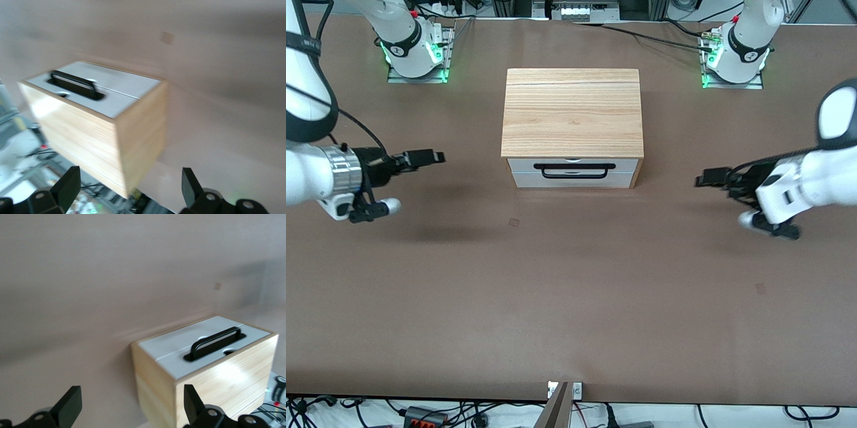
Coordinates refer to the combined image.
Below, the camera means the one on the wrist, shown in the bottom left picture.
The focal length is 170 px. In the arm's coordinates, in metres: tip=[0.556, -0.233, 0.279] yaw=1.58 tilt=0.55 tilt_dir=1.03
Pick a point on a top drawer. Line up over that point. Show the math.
Top drawer: pixel (174, 367)
Spot straight below the gripper: (81, 312)
Gap right in the picture ≈ 0.149 m
Gap up in the picture ≈ -0.107 m
Picture right, in the arm's axes = (cos(yaw), sin(yaw)) = (cos(1.58), sin(1.58)) = (-0.009, 1.000)
Picture up, in the arm's axes = (-sin(yaw), cos(yaw)) = (-1.000, -0.009)
Move = gap right × picture right + gap up × picture up = 0.149 × (-0.009, 1.000) + (-0.107) × (-1.000, -0.009) = (0.106, 0.150) m
Target = tip + move = (0.556, -0.233) + (0.106, 0.150) = (0.662, -0.083) m
Length of the move = √(0.106² + 0.150²) = 0.184 m
Lined up to begin with (within 0.02 m)? 0.184 ≥ 0.02, so no
